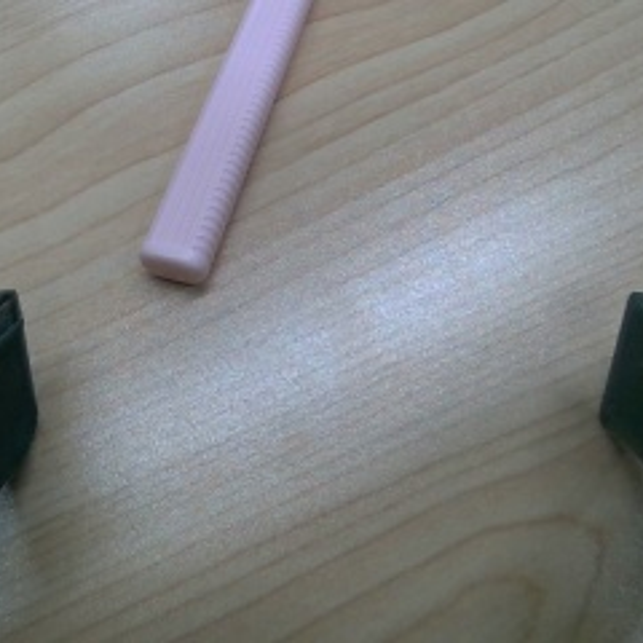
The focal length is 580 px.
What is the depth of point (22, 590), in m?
0.088
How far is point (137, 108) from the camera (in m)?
0.123
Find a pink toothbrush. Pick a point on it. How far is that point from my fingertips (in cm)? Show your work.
Where the fingertips would meet: at (333, 332), depth ≈ 11.2 cm
Pink toothbrush: at (183, 234), depth ≈ 10.2 cm
Forward = object depth − fingertip depth = 10.2 − 11.2 = -1.0 cm
Right of the fingertips ≈ -2.7 cm
Down from the fingertips ≈ -1.7 cm
Straight-line distance = √(forward² + right² + down²) = √((-1.0)² + (-2.7)² + (-1.7)²) = 3.3 cm
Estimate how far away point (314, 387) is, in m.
0.100
